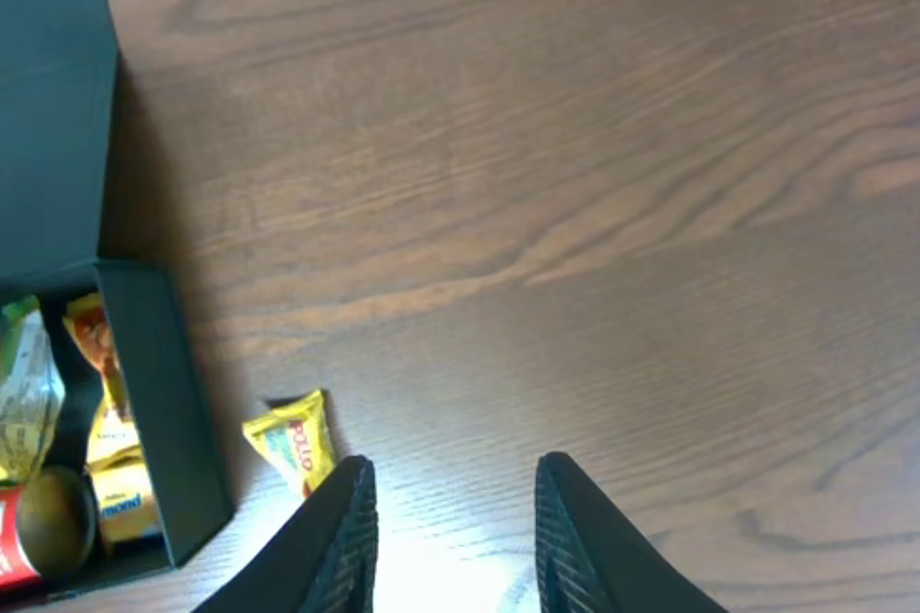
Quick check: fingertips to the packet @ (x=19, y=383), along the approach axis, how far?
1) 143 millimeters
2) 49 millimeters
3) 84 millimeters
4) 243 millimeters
4)

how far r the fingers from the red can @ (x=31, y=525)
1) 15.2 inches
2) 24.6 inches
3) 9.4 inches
1)

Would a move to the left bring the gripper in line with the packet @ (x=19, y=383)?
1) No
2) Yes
2)

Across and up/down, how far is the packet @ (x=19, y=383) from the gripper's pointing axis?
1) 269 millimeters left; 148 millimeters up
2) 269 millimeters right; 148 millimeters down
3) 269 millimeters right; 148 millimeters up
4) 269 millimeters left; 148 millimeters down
4)

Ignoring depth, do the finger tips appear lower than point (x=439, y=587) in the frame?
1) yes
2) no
2)

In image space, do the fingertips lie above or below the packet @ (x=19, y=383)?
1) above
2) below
2)

